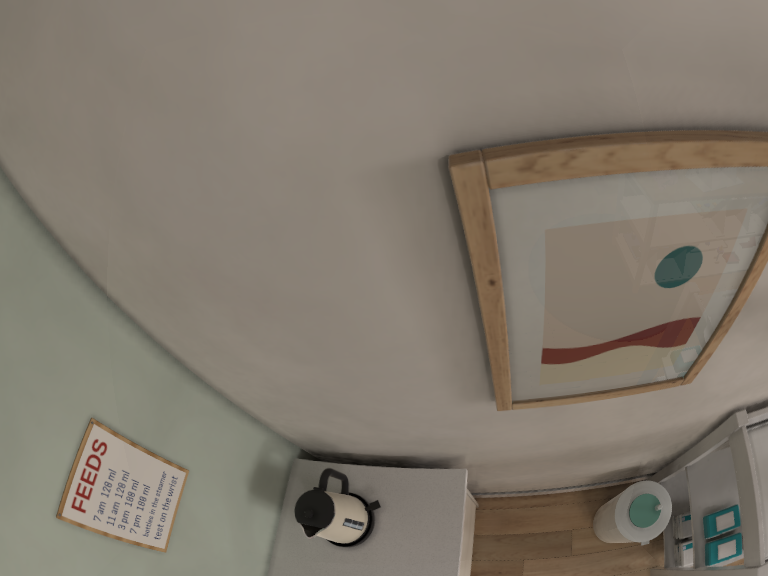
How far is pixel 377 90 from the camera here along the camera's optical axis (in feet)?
0.85

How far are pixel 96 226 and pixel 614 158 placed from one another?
26.79 inches

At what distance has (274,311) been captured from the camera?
52.0 centimetres

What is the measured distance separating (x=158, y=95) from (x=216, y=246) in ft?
0.69

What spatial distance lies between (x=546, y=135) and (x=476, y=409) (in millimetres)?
585

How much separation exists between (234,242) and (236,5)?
11.13 inches

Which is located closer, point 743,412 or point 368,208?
point 368,208

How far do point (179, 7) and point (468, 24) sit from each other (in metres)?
0.25

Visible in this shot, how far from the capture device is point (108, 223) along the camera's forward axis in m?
0.42

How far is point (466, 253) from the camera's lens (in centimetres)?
38.2

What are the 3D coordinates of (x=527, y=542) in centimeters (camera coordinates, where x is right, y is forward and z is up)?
(71.1, 132.6, -126.1)

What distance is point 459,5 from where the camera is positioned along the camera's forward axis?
7.73 inches

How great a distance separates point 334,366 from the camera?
0.63 m

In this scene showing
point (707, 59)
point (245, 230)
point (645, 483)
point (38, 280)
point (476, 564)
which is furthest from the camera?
point (476, 564)

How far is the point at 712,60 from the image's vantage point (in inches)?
6.36

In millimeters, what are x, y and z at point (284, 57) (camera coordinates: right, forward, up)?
(-83, 242, 192)

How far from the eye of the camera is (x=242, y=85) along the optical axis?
26.3cm

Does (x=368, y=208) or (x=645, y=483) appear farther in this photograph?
(x=645, y=483)

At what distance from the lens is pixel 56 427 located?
0.42 m

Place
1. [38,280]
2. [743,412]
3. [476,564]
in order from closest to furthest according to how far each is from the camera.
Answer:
[38,280]
[743,412]
[476,564]

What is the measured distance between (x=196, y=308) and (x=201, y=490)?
1.760 feet

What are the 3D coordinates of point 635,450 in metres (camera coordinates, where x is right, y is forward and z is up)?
(0.865, 0.906, -0.559)
